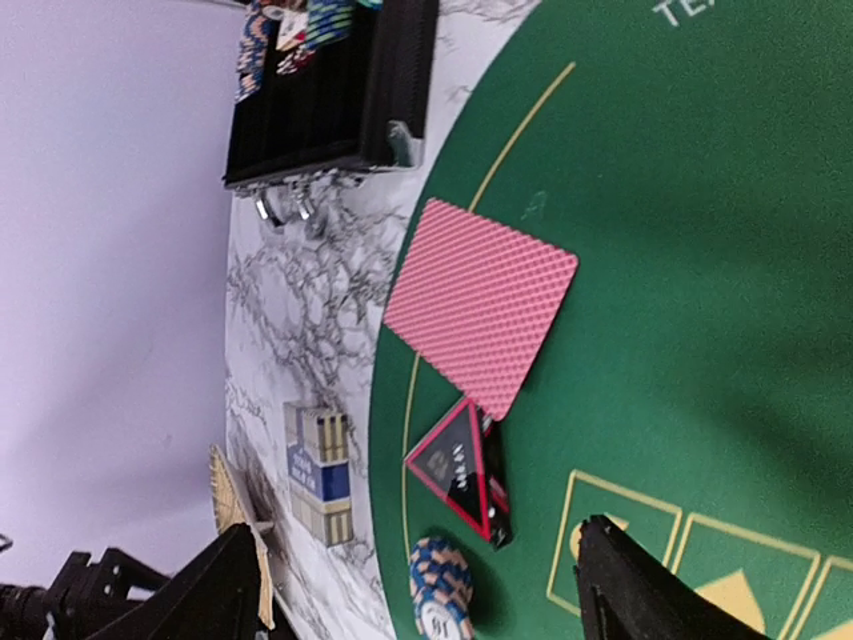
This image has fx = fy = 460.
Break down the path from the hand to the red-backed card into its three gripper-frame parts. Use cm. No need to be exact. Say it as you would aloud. Two centimetres to the right, two centimetres up, ten centimetres forward.
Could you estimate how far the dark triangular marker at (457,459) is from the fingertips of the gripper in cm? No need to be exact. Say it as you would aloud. Nine centimetres.
